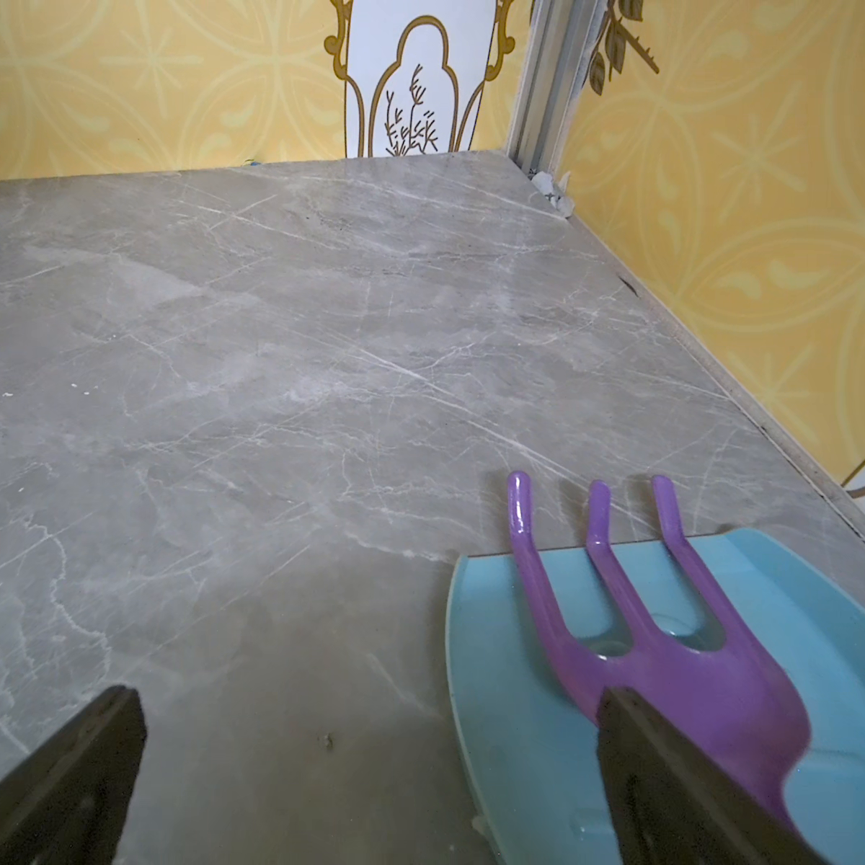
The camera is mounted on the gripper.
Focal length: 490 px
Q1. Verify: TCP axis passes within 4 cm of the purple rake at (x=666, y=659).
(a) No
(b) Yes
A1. a

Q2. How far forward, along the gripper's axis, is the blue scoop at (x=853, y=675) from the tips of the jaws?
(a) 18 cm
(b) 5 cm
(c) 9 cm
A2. b

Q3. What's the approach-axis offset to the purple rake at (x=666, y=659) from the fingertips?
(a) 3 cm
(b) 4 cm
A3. b

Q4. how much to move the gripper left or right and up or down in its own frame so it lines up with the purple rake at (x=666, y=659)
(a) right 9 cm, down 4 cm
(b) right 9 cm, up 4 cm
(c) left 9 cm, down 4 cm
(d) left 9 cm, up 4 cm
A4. a

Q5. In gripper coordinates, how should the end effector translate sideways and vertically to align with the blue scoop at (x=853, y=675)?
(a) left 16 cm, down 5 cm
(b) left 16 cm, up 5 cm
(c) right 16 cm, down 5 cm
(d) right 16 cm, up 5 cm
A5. c

